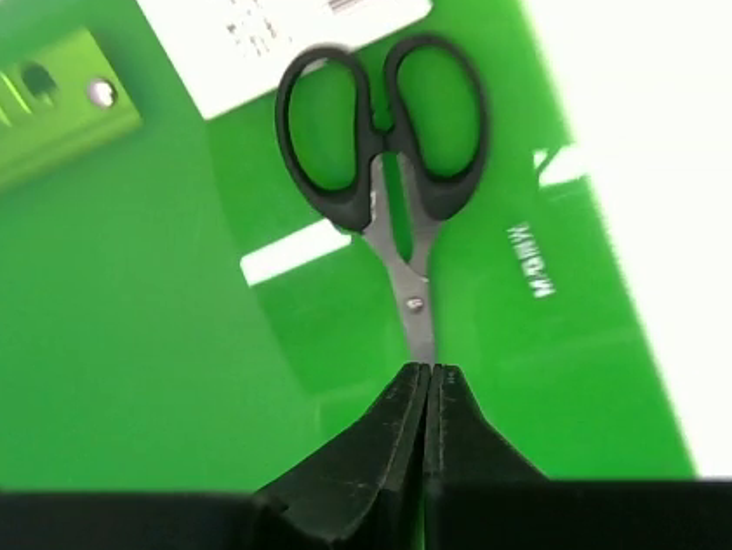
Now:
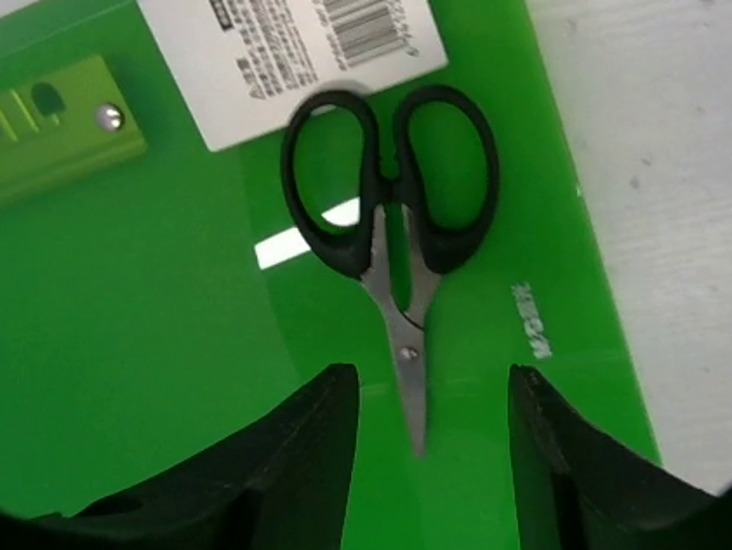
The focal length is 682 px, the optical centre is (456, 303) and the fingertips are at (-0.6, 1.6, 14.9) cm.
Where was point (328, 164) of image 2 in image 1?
[320, 122]
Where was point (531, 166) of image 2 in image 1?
[519, 105]
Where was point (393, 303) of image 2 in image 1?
[396, 254]
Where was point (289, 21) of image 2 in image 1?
out of view
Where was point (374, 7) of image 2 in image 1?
out of view
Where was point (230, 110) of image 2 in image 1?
[221, 76]
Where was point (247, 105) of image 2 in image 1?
[238, 69]
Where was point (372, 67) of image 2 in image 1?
[359, 20]
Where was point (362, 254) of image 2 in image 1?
[362, 208]
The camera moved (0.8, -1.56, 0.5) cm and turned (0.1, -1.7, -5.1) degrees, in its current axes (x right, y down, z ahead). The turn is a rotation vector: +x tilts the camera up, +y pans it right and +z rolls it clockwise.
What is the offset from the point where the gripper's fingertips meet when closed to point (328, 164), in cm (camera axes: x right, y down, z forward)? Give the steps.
In image 1: (320, 122)
Lens distortion: small
Corrected for the turn = (320, 122) rotated by (-0.1, 1.7, 5.1) degrees = (357, 114)
Disparity in y = 114 − 164 = -50 px
Pixels from centre = 114 − 303 = -189 px
Depth = (focal length × move down − pixels from centre × move ahead) / disparity = (682 × (-1.56) − (-189) × 0.5) / (-50) = (-1063.92 − (-94.5)) / (-50) = -969.42 / (-50) = 19.4 cm
Right of the camera = (x − centre x) × depth / focal length = (328 − 456) × 19.4 / 682 = -3.6 cm
Down from the camera = (y − centre y) × depth / focal length = (164 − 303) × 19.4 / 682 = -4.0 cm
Offset = (right, down, depth) − fingertips = (-3.6, -4.0, 19.4) − (-0.6, 1.6, 14.9) = (-3.0, -5.6, 4.5) cm
Between the fingers? no
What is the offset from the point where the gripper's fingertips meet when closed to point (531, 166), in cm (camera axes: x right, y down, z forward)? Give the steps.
In image 1: (519, 105)
Lens distortion: small
Corrected for the turn = (519, 105) rotated by (-0.1, 1.7, 5.1) degrees = (557, 113)
Disparity in y = 113 − 166 = -53 px
Pixels from centre = 113 − 303 = -190 px
Depth = (focal length × move down − pixels from centre × move ahead) / disparity = (682 × (-1.56) − (-190) × 0.5) / (-53) = (-1063.92 − (-95)) / (-53) = -968.92 / (-53) = 18.3 cm
Right of the camera = (x − centre x) × depth / focal length = (531 − 456) × 18.3 / 682 = 2.0 cm
Down from the camera = (y − centre y) × depth / focal length = (166 − 303) × 18.3 / 682 = -3.7 cm
Offset = (right, down, depth) − fingertips = (2.0, -3.7, 18.3) − (-0.6, 1.6, 14.9) = (2.6, -5.3, 3.4) cm
Between the fingers? no
